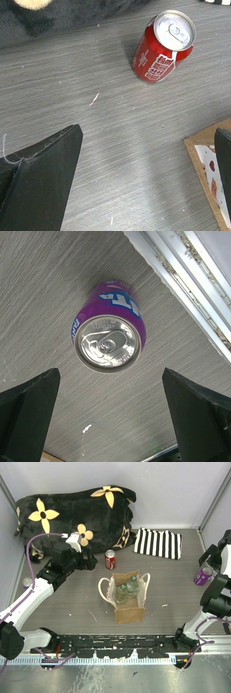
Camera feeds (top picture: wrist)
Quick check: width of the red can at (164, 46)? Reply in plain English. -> A grasp on the red can at (164, 46) requires a jaw opening of about 61mm.
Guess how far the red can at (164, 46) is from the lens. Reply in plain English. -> The distance between the lens and the red can at (164, 46) is 276mm.
